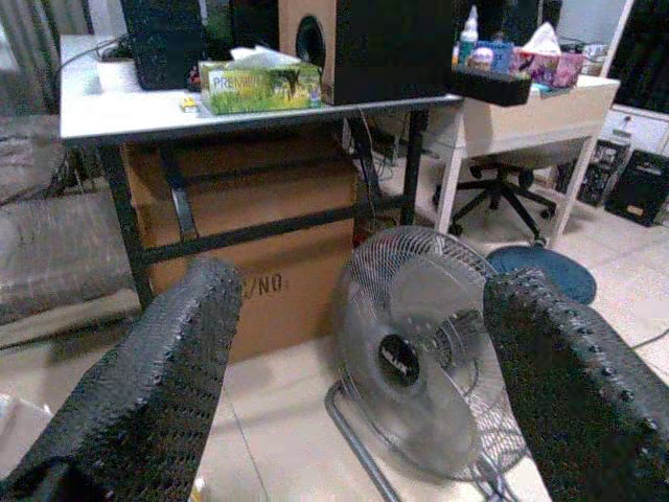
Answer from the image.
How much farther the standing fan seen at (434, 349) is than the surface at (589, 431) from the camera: 0.71 metres.
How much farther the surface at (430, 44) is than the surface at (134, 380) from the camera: 0.77 metres.
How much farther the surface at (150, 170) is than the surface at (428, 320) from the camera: 0.15 metres.
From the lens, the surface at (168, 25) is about 0.84 metres away.
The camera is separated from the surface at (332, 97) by 0.78 metres.
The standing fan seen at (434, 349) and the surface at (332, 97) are 0.50 metres apart.
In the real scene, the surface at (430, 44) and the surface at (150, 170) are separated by 0.66 metres, point to point.
